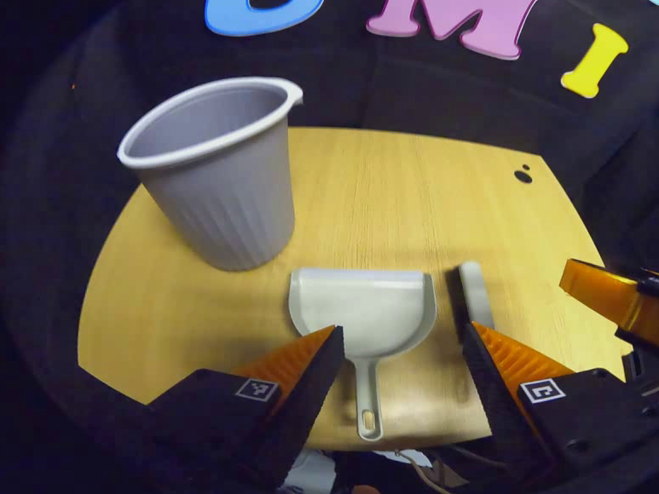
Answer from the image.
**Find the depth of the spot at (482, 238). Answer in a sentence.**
The camera sees the spot at (482, 238) at a depth of 0.400 meters.

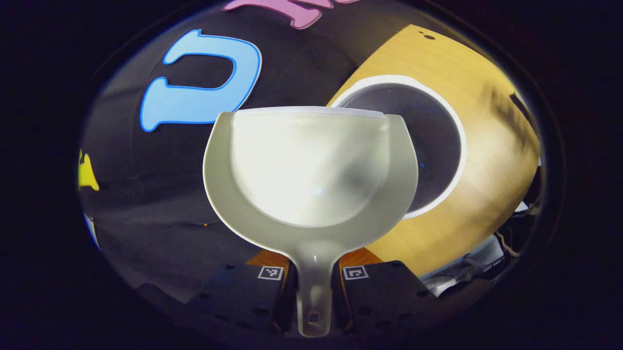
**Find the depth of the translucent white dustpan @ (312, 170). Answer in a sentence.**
The camera sees the translucent white dustpan @ (312, 170) at a depth of 0.128 meters.

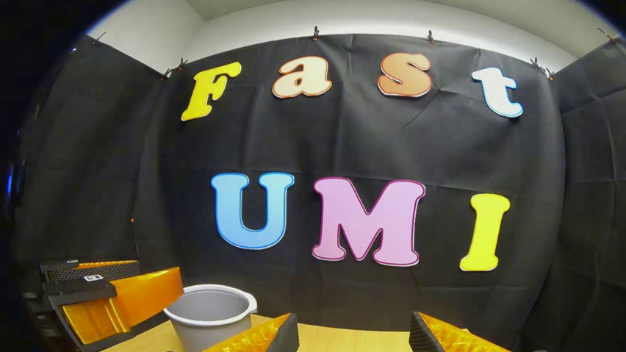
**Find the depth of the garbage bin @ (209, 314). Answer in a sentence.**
The camera sees the garbage bin @ (209, 314) at a depth of 0.509 meters.

